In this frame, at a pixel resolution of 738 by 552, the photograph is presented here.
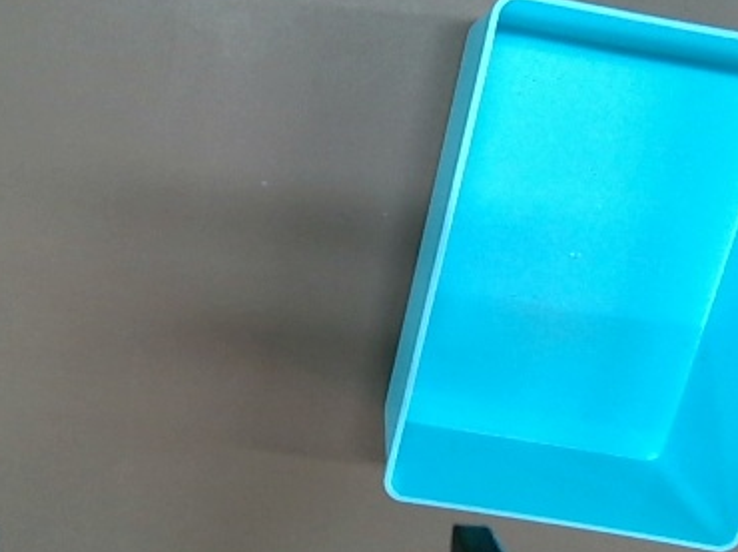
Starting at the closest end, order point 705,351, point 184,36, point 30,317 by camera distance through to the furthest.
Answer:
point 184,36 < point 30,317 < point 705,351

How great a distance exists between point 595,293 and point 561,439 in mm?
118

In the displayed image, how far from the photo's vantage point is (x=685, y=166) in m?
0.566

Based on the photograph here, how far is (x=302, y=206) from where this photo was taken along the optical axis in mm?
551

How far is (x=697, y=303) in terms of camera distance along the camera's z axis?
0.594 metres

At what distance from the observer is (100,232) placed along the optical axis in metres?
0.543

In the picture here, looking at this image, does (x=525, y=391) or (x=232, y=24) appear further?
(x=525, y=391)

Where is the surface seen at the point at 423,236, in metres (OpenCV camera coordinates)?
(0.038, -0.029, 0.564)

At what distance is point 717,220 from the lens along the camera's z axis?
0.578 meters

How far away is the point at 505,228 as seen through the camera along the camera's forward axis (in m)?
0.568

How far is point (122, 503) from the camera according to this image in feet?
1.976

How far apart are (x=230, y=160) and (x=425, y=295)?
0.557 ft

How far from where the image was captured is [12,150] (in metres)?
0.522

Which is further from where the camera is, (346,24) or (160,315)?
(160,315)

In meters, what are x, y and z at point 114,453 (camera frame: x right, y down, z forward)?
(-0.200, 0.140, 0.590)

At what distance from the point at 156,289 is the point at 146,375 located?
2.72 inches

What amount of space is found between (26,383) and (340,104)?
31.7 centimetres

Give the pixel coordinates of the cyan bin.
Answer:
(437, 301)
